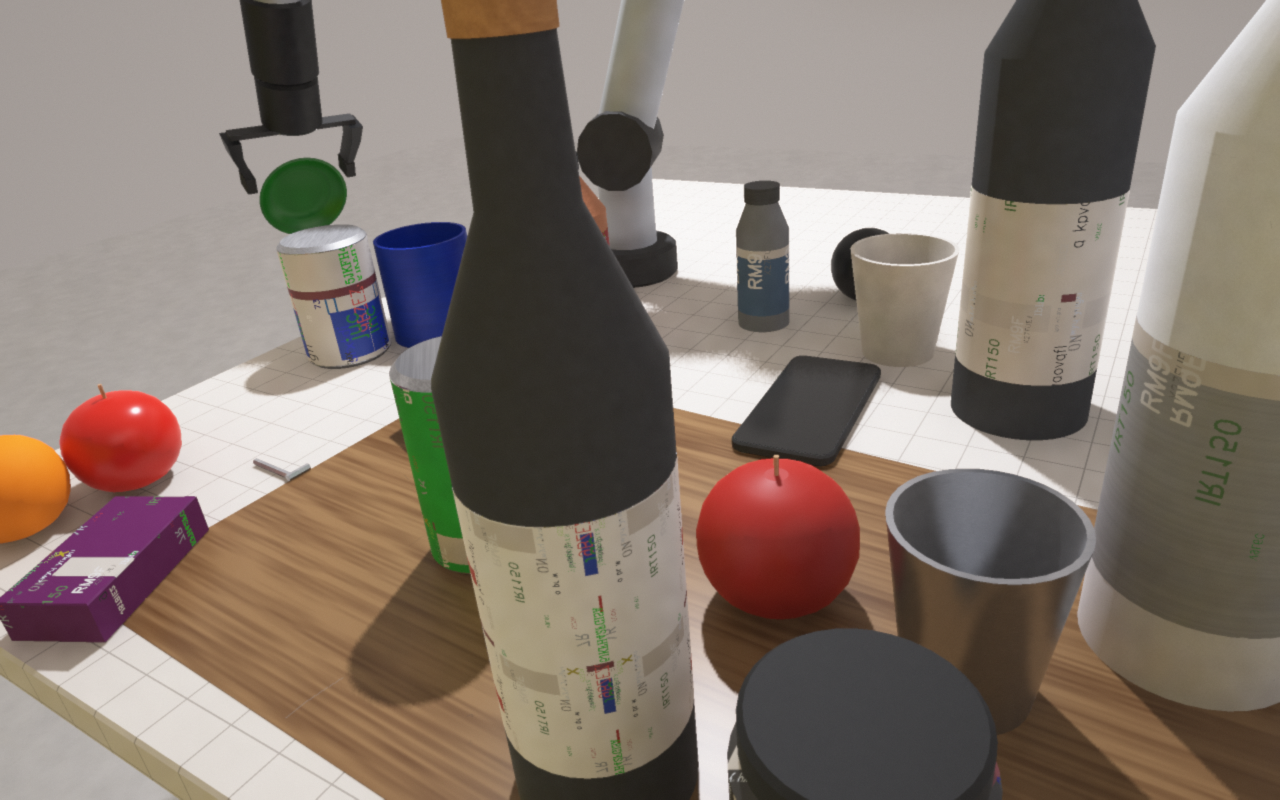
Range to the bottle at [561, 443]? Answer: The range from the camera to the bottle at [561, 443] is 24.4 cm.
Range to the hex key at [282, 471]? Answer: The range from the camera to the hex key at [282, 471] is 59.0 cm.
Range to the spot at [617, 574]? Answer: The range from the camera to the spot at [617, 574] is 27.0 cm.
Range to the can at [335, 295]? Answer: The range from the camera to the can at [335, 295] is 71.8 cm.
